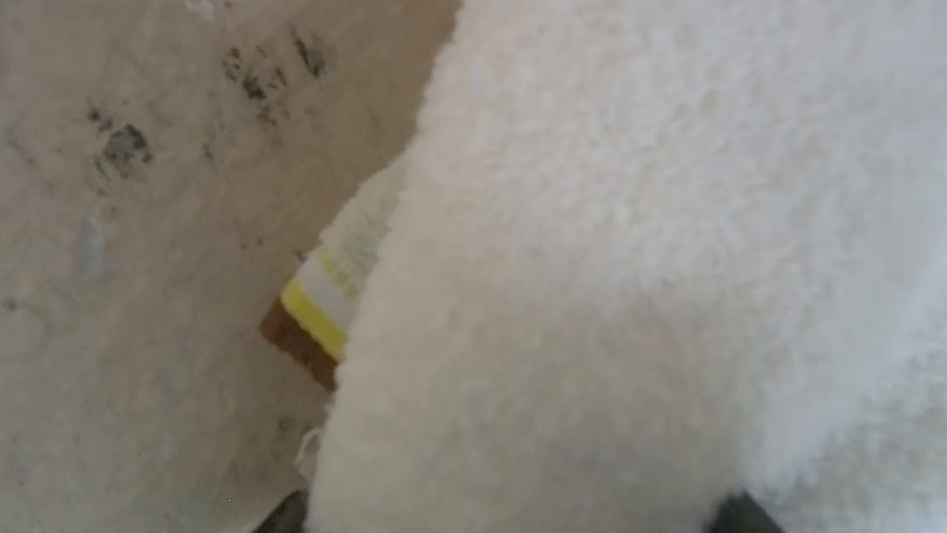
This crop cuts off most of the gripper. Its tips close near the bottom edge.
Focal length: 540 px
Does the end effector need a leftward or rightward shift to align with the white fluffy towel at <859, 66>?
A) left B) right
B) right
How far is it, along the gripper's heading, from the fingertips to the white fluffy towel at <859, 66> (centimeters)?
1.5 cm
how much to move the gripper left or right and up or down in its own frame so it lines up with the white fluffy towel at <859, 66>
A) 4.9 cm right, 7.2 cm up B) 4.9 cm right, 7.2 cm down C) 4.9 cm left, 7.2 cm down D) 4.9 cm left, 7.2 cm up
A) 4.9 cm right, 7.2 cm up
